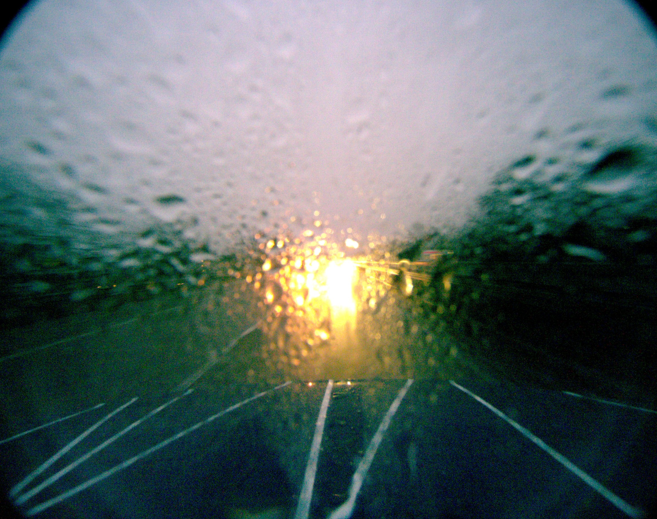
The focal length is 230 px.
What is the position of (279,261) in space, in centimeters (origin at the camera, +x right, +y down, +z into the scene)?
(-1105, 41, 5333)

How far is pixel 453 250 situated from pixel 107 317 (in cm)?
5053

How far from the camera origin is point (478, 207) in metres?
30.8

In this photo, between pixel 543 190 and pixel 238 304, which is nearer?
pixel 238 304

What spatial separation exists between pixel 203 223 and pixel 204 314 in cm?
1685

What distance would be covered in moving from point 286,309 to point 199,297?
22.2ft

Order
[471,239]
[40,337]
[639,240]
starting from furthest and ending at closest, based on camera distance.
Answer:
[471,239] > [639,240] > [40,337]

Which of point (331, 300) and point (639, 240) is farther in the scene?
point (639, 240)

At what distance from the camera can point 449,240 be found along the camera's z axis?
151 feet

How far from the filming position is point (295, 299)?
10188 mm

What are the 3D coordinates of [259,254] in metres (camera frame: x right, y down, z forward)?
(-13.06, -0.98, 44.87)

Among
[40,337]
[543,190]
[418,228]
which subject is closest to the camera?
[40,337]

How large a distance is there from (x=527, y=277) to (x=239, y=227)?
4321cm

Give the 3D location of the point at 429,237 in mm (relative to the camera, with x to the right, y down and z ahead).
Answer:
(20610, -4419, 47387)

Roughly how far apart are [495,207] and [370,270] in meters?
17.7

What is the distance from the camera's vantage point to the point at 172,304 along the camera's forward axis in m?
10.3

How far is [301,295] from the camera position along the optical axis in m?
11.4

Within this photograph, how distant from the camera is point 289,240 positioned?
60.5m

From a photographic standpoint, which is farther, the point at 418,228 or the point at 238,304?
the point at 418,228

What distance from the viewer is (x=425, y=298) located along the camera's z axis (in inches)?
341

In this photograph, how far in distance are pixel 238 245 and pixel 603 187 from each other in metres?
44.3

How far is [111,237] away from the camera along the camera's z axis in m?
21.0

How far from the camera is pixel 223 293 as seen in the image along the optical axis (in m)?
13.3
